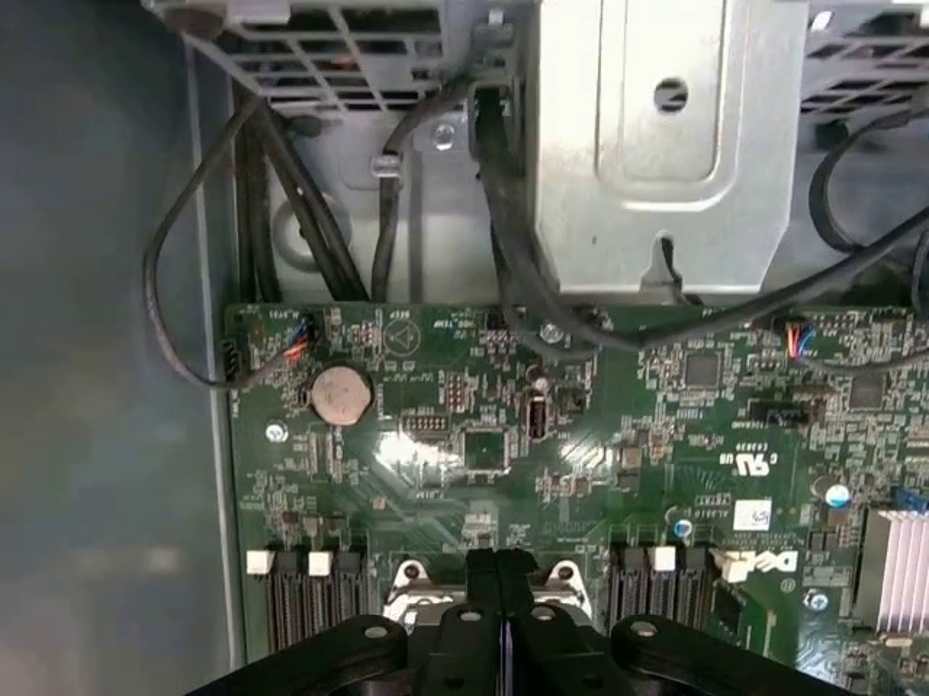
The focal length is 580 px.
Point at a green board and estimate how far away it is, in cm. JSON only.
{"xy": [707, 434], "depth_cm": 20.1}
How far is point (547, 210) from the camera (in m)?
0.108
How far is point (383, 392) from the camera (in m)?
0.199
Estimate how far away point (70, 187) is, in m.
0.121
